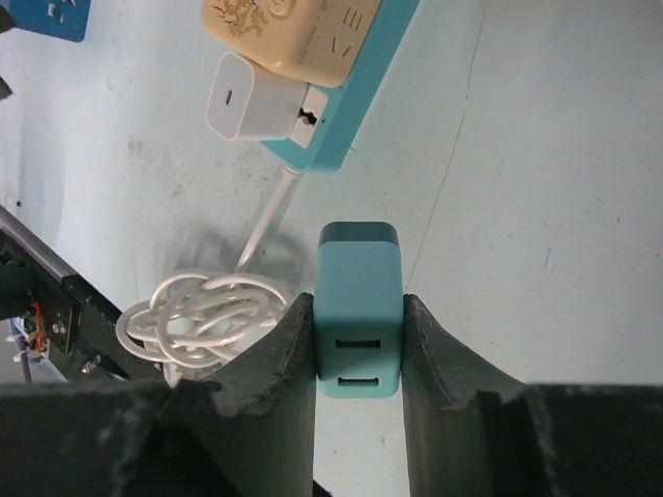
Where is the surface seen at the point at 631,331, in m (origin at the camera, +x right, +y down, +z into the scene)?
(0.146, 0.041, 0.205)

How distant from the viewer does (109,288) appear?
46.5cm

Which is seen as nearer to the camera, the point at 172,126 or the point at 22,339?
the point at 172,126

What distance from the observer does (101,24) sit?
0.41m

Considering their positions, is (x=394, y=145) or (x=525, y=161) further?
(x=394, y=145)

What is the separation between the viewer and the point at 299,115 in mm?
263

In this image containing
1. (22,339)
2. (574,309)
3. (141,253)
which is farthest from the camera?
(22,339)

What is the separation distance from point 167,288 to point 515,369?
11.02 inches

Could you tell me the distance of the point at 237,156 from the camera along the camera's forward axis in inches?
13.31

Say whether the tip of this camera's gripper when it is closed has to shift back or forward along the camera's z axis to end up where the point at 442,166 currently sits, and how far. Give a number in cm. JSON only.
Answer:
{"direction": "forward", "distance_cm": 9.9}

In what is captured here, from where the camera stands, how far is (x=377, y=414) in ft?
0.98

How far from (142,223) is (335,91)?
0.25 metres

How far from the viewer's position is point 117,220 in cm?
44.0

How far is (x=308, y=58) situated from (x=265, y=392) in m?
0.17

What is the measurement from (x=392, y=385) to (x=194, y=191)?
28.5 cm

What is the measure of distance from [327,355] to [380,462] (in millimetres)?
215

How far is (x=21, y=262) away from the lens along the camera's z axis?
1.769 feet

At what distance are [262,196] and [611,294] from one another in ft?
0.76

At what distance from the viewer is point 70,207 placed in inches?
19.13

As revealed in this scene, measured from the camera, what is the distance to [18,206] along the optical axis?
1.826ft

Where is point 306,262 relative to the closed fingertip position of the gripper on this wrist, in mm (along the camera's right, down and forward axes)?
(-27, -8, 166)

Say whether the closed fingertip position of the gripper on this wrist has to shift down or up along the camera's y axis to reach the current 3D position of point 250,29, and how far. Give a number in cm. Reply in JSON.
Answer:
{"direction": "up", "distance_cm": 11.4}

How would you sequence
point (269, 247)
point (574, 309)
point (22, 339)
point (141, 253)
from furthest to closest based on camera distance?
point (22, 339) → point (141, 253) → point (269, 247) → point (574, 309)

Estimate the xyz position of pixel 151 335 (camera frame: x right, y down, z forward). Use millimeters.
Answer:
(-137, 67, 351)

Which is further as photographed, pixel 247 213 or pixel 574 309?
pixel 247 213

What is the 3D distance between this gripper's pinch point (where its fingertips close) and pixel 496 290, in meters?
0.12

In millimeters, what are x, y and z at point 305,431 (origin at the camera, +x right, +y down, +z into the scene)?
(-6, 40, 98)
